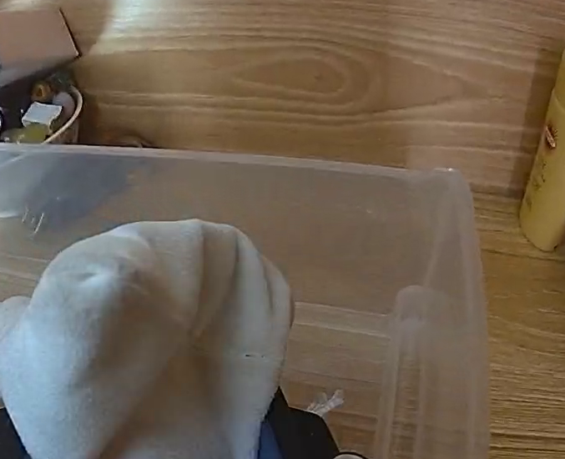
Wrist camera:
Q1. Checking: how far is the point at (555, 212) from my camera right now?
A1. 24.4 cm

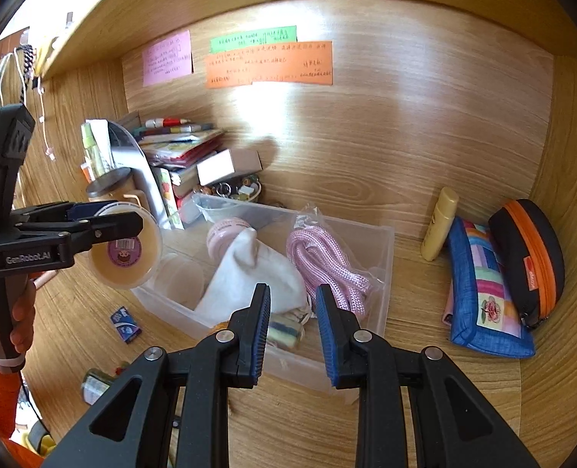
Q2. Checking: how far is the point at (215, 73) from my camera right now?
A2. 30.1 cm

